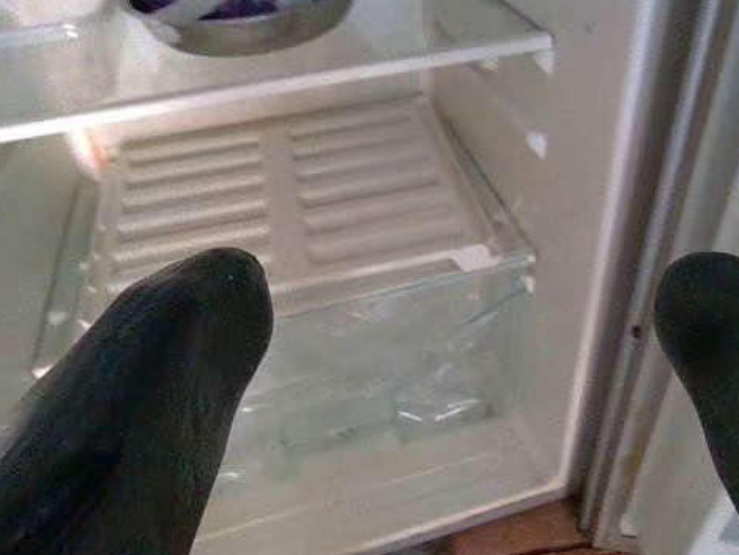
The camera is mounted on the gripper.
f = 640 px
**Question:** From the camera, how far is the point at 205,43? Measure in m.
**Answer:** It's 0.386 metres away.

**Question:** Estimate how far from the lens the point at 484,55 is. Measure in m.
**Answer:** I'd say 0.381 metres.

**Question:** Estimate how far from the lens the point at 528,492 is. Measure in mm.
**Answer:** The point at 528,492 sits about 592 millimetres away.

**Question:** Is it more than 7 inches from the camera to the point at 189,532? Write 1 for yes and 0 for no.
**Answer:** 0

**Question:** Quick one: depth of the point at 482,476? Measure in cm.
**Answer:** It's 60.5 centimetres away.

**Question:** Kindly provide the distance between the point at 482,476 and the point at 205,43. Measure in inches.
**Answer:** Best guess: 17.5 inches.

